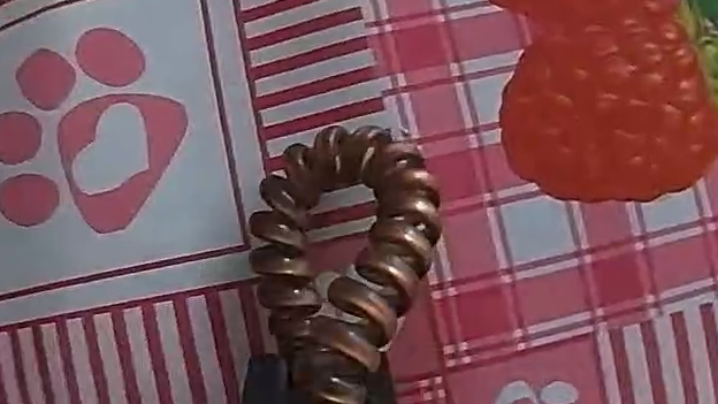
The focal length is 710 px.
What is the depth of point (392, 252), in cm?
11.5
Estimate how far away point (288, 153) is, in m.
0.128
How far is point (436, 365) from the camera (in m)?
0.128
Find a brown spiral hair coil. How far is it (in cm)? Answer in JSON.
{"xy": [333, 357], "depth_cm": 10.9}
